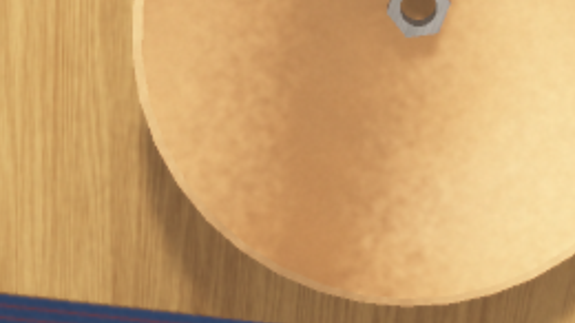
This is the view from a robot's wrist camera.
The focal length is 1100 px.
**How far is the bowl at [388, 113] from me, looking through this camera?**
approximately 40.3 centimetres

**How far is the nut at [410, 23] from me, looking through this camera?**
approximately 38.2 centimetres

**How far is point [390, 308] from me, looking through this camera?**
approximately 43.6 centimetres

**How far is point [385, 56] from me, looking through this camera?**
approximately 39.5 centimetres

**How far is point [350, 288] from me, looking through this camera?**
approximately 38.5 centimetres

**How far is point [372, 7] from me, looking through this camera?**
approximately 39.0 centimetres

